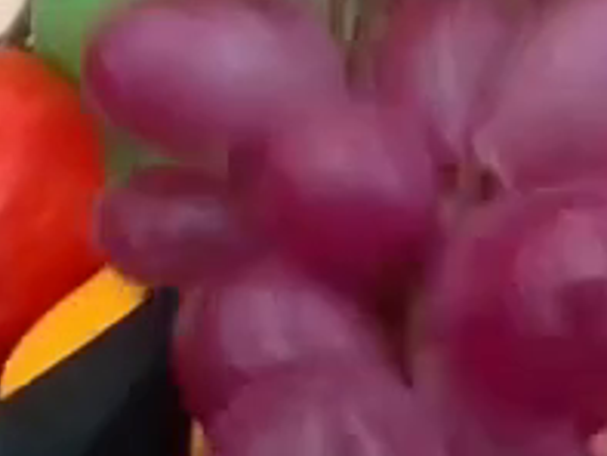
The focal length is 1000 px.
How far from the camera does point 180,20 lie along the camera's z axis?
9.0 cm

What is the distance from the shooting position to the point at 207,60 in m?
0.09

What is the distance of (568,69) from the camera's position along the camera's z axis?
80 millimetres

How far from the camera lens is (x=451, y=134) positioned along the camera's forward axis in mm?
81

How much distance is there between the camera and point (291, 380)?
0.245 ft

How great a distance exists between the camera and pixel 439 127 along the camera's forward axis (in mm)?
81

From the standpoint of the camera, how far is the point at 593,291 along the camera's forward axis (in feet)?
0.23

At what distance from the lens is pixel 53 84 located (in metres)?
0.22

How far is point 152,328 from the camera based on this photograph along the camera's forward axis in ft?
0.31
